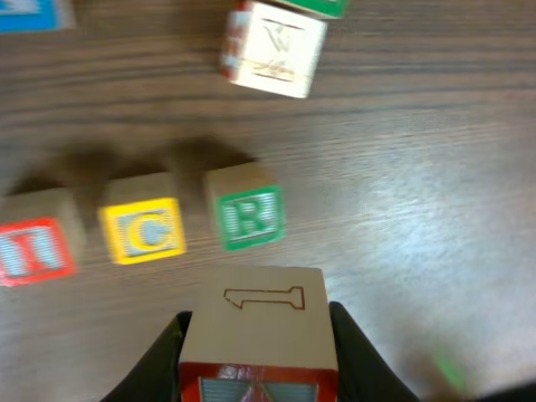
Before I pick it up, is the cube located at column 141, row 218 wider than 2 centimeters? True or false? true
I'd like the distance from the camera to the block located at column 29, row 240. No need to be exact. 15 centimeters
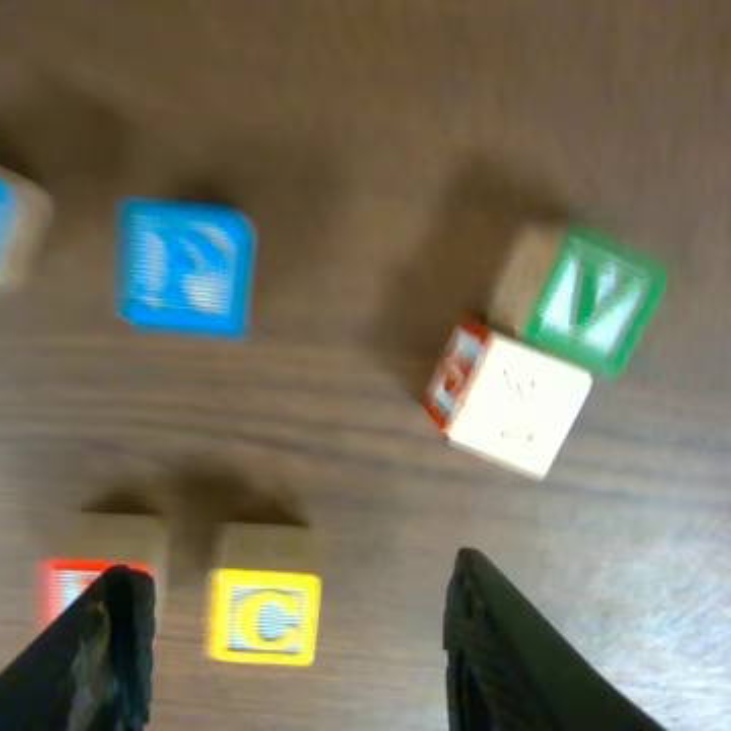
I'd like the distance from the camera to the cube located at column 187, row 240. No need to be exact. 17 centimeters
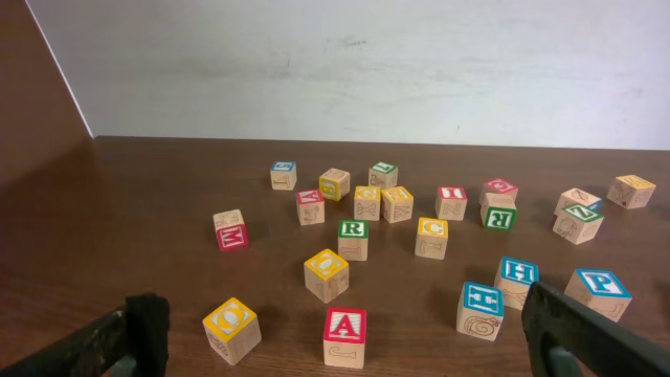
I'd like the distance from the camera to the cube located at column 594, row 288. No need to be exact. 28 centimeters
